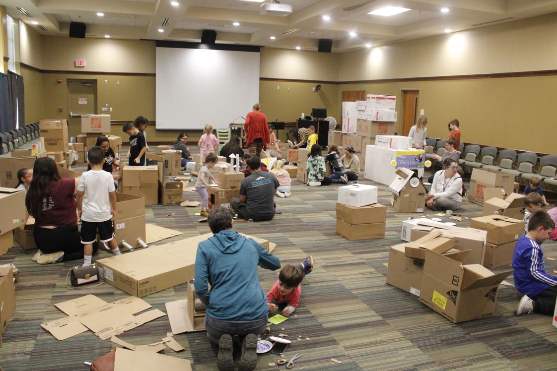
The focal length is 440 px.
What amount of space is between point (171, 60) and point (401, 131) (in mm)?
8481

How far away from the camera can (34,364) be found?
9.63 ft

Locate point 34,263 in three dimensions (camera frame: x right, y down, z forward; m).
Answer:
(-2.59, 0.82, 4.68)

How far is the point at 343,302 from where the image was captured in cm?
406

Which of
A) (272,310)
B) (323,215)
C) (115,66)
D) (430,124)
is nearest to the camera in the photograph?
(272,310)

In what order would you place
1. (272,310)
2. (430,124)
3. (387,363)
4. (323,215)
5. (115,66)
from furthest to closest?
1. (115,66)
2. (430,124)
3. (323,215)
4. (272,310)
5. (387,363)

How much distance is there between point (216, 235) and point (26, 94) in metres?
12.5

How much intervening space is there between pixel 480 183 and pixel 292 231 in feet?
13.9

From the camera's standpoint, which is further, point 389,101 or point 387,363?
point 389,101

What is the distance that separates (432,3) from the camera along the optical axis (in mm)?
8698

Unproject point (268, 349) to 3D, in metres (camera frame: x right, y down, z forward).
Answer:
(-0.07, 1.18, 3.18)

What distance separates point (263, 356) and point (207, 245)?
0.90 metres

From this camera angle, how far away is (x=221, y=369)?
2774mm

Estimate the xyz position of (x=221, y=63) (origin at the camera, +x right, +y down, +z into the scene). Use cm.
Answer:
(-214, -456, 1645)

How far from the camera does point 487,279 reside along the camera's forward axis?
11.5 ft

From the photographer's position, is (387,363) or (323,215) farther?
(323,215)

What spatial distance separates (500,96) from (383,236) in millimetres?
6700

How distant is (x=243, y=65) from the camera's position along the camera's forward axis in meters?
16.8

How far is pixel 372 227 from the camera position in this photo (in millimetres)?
5895

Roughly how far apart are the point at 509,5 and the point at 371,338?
863 cm

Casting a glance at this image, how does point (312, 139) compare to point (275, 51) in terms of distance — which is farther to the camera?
point (275, 51)

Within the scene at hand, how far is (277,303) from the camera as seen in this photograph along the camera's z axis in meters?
3.85

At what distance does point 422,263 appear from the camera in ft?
13.4
